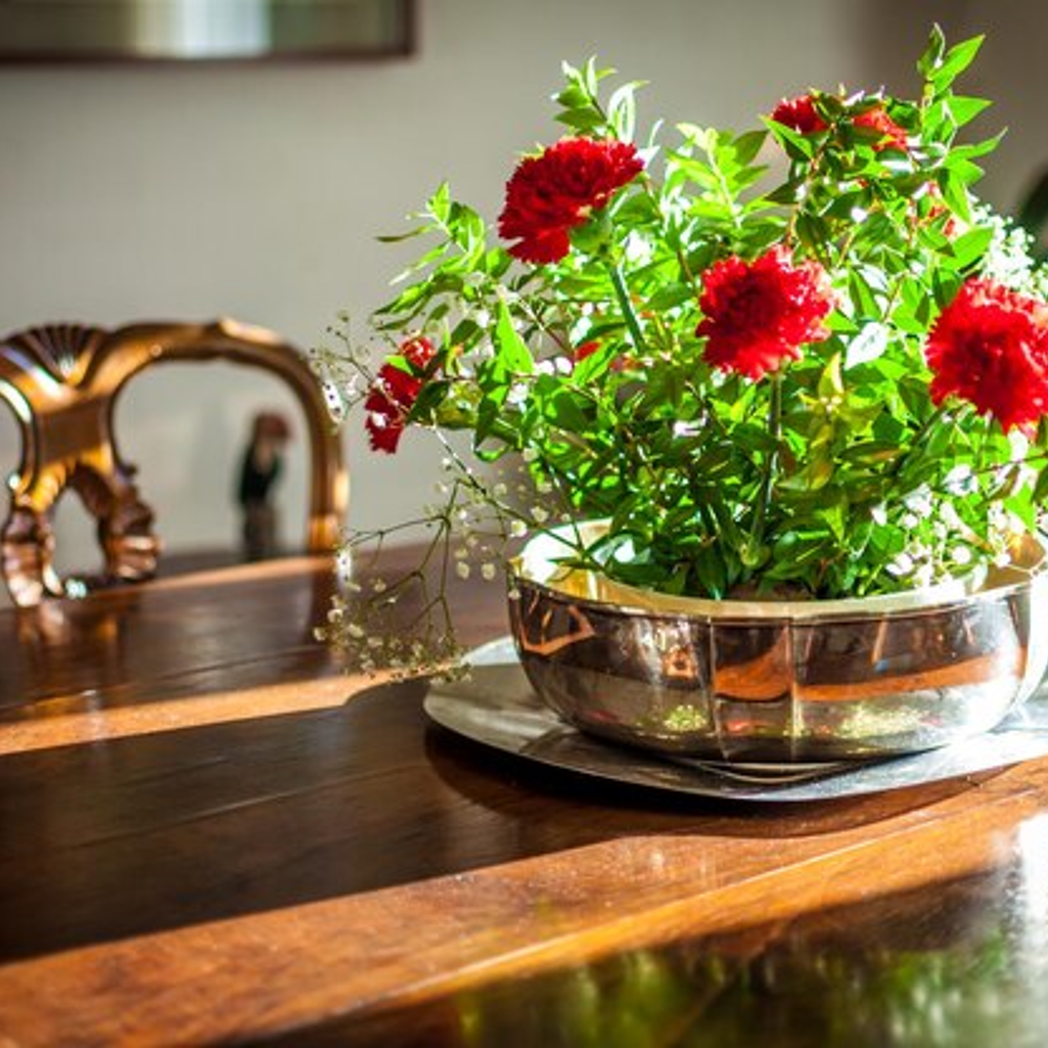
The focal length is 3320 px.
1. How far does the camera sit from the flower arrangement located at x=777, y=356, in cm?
Approximately 157.4 centimeters
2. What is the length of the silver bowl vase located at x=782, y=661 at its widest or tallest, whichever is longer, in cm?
Approximately 26.2 centimeters
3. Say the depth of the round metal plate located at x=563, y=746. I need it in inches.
Approximately 67.6 inches
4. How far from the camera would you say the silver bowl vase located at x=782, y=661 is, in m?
Approximately 1.640 meters
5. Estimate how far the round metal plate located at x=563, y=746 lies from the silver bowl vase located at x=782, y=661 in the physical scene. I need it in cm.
Approximately 14.1 centimeters
